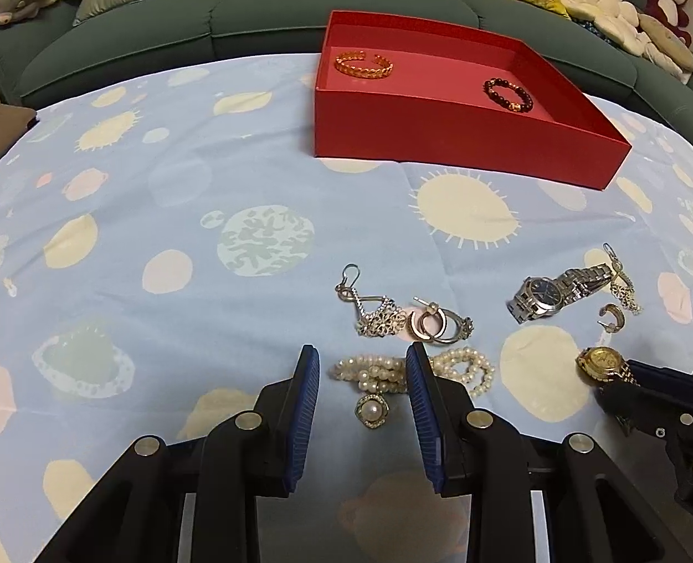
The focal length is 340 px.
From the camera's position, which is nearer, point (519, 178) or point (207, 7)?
point (519, 178)

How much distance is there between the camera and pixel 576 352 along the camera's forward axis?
5.67 inches

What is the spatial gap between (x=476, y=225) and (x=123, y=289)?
198 mm

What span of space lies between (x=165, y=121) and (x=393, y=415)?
280 millimetres

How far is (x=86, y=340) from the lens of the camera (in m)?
0.135

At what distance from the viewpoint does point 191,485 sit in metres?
0.068

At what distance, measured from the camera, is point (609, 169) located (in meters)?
0.202

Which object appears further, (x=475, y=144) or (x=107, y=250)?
(x=475, y=144)

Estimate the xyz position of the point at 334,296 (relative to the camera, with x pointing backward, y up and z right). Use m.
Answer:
(-0.158, -0.007, -0.005)

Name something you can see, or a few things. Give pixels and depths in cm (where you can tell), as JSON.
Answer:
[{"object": "silver floral drop earring", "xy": [373, 312], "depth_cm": 15.3}, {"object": "coiled white pearl bracelet", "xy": [463, 364]}]

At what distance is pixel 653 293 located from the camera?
0.546 feet

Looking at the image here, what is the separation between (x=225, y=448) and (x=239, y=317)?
85 mm

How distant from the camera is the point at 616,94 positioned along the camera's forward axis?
783 millimetres

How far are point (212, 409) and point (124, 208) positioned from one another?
0.145 metres

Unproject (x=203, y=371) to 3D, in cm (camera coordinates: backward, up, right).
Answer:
(-13.4, -3.8, -6.1)

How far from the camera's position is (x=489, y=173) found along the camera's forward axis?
215 mm

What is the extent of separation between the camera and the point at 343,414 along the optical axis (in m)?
0.128

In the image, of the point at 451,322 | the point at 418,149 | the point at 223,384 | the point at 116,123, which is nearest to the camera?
the point at 223,384
